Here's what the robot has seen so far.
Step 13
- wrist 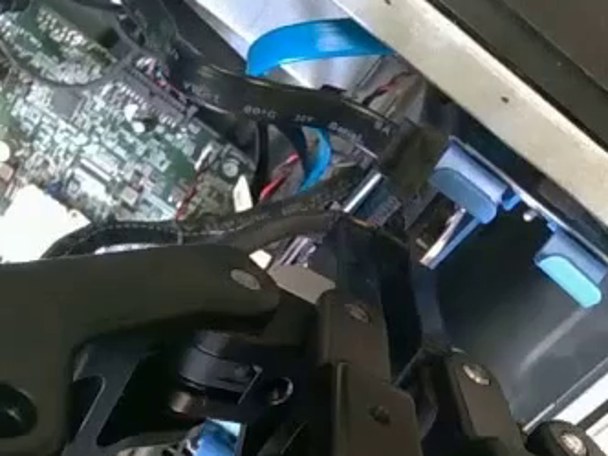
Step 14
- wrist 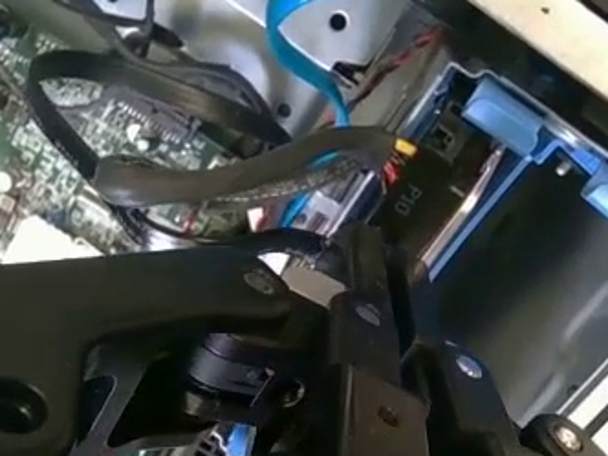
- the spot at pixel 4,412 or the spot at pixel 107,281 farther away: The spot at pixel 107,281
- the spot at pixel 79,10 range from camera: 30.4 centimetres
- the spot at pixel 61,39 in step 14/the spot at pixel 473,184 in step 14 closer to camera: The spot at pixel 473,184 in step 14
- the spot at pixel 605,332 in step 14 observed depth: 17.1 centimetres
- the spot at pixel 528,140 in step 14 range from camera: 15.0 centimetres
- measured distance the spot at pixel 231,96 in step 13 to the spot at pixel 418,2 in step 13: 3.8 centimetres
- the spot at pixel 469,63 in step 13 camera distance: 13.7 centimetres
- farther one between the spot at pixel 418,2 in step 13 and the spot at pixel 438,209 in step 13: The spot at pixel 438,209 in step 13
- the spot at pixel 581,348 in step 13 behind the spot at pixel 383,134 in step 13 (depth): 4.2 centimetres
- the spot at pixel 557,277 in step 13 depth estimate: 15.9 centimetres
